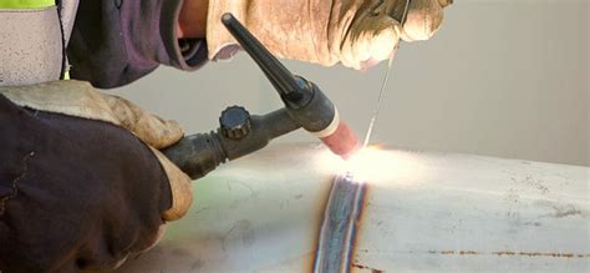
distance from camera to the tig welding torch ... 100.9 centimeters.
